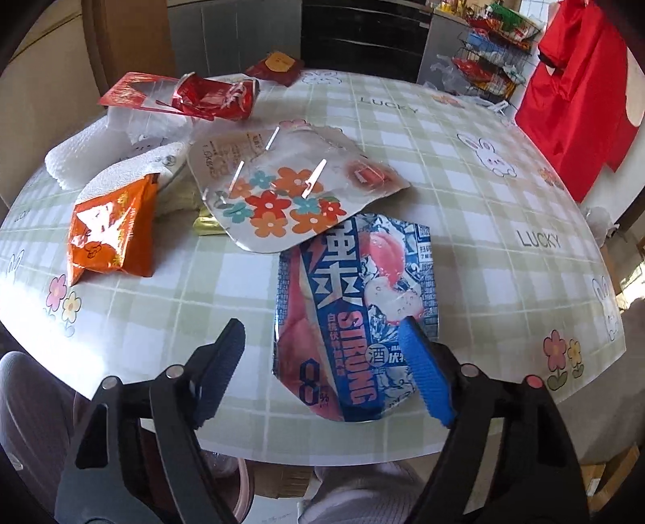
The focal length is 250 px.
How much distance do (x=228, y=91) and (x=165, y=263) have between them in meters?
0.209

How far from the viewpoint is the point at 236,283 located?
0.155 m

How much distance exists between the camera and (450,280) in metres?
0.166

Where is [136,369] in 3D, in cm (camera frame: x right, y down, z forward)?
(-12.1, 7.2, 11.6)

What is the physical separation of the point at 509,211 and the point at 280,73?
414 mm

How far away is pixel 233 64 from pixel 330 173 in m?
1.685

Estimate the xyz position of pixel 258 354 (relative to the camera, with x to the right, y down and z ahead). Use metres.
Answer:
(-0.037, 0.055, 0.132)

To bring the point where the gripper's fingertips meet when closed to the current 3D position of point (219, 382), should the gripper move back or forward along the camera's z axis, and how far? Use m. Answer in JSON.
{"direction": "back", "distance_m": 0.053}

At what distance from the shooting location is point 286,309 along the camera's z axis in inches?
4.76

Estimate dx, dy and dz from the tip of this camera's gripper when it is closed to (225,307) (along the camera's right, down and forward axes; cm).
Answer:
(-6.2, -0.6, 1.7)

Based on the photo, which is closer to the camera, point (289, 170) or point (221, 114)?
point (289, 170)

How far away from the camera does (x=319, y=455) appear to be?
0.103 m

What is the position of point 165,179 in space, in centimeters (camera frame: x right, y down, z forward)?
(-12.2, -6.1, 15.7)

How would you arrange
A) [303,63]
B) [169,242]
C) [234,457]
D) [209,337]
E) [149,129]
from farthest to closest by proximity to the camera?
[303,63] → [149,129] → [169,242] → [209,337] → [234,457]

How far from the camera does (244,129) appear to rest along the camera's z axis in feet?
0.839

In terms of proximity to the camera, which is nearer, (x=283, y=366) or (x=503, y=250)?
(x=283, y=366)

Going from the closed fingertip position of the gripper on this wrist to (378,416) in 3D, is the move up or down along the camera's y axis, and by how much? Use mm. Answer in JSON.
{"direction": "down", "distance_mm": 41}

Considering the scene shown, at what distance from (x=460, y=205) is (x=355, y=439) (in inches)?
8.41

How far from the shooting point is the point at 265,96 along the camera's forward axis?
0.314 m

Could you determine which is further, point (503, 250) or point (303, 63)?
point (303, 63)

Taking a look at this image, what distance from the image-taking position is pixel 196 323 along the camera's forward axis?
13.8 centimetres

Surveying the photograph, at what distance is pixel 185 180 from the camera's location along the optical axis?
0.566 ft

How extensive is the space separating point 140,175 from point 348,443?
244mm

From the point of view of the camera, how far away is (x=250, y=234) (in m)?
0.128

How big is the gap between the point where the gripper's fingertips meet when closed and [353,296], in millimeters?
23

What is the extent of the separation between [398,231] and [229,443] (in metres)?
0.159

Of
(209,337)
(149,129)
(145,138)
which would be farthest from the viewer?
(145,138)
